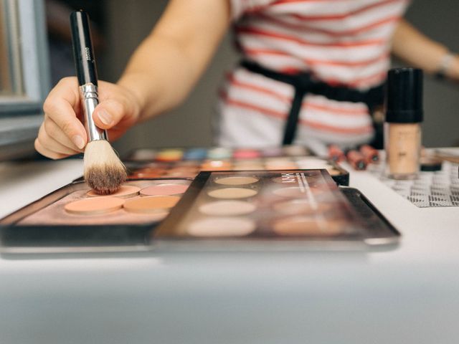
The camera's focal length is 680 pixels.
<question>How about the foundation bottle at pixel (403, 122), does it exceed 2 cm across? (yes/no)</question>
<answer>Yes</answer>
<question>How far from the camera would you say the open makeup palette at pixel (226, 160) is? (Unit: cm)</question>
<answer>64.2 cm</answer>
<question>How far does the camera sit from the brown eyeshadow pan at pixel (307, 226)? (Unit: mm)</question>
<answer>397 mm</answer>
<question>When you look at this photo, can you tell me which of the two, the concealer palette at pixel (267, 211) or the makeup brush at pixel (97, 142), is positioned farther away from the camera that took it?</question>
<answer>The makeup brush</answer>
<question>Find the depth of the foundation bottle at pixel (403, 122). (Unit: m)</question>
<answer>0.598 m</answer>
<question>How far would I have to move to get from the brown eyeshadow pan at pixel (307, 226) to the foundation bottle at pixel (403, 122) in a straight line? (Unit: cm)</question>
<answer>24.1 cm</answer>
